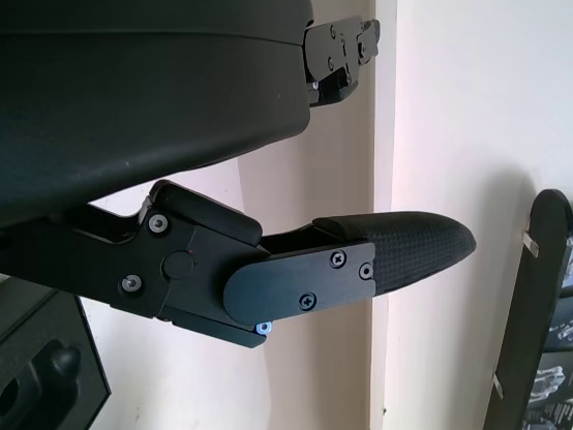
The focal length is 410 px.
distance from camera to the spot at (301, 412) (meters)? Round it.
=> Close to 0.94m.
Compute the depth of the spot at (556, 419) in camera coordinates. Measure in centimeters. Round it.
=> Looks like 105cm.
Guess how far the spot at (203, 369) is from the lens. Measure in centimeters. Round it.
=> It's about 50cm away.
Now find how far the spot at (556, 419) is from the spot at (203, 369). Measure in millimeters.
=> I'd say 1024mm.
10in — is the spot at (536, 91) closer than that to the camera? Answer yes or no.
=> no
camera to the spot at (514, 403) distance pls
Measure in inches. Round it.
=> Roughly 38in.
